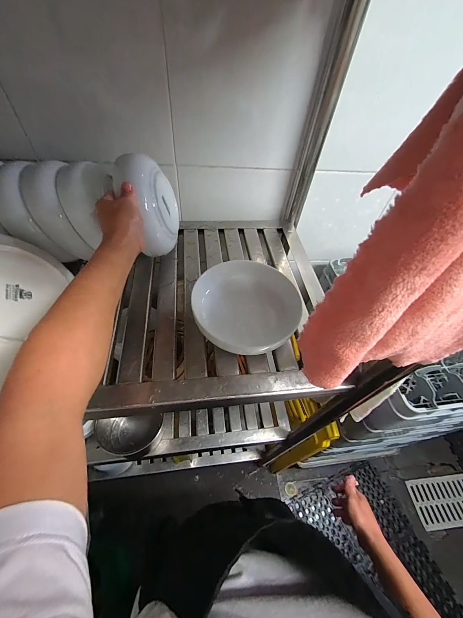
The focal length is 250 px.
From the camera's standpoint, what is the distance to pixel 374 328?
0.559ft

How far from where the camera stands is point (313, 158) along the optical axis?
570 mm

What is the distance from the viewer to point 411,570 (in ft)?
3.622

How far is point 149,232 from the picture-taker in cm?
46.2

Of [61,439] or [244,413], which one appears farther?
[244,413]

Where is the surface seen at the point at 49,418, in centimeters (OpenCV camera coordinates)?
(-16.2, 9.7, 22.0)

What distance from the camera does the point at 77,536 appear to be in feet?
0.582

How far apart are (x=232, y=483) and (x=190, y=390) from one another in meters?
1.089

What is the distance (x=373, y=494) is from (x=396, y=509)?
126mm

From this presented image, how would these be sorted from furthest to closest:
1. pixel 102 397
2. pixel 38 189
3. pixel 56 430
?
pixel 38 189 > pixel 102 397 > pixel 56 430

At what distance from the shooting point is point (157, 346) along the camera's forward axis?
0.443 metres

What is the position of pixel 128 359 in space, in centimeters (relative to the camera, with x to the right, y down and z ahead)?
(-17.6, 8.6, 42.2)

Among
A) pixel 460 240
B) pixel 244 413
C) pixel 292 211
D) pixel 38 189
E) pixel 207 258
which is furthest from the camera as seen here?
pixel 244 413

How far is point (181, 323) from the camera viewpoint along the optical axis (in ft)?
1.558

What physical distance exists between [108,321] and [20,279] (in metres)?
0.163

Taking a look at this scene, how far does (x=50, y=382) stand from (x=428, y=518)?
5.932ft

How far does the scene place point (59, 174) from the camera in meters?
0.445

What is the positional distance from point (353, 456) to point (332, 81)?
1354 millimetres

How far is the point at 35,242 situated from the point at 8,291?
147 mm

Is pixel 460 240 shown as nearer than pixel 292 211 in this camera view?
Yes

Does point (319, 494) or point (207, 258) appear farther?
point (319, 494)

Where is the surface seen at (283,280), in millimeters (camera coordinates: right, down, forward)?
(101, -55, 482)

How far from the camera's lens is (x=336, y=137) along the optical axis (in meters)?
0.532
